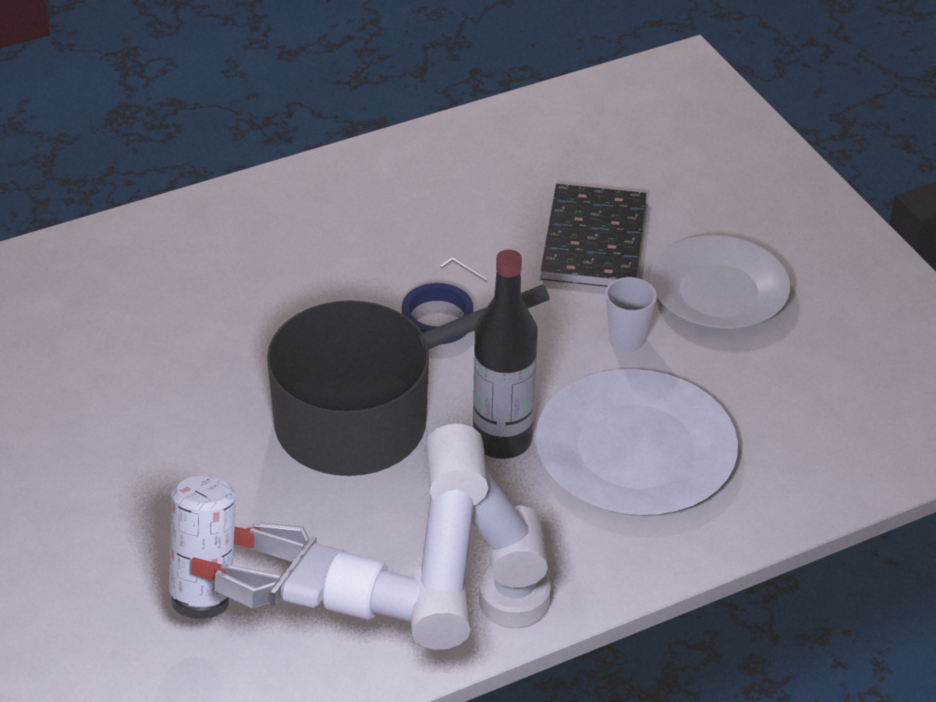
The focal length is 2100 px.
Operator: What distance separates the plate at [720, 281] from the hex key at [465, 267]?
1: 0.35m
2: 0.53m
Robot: 1
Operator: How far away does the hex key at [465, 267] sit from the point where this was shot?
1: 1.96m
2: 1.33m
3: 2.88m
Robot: 3
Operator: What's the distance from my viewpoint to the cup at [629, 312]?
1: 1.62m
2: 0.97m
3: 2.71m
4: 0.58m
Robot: 3
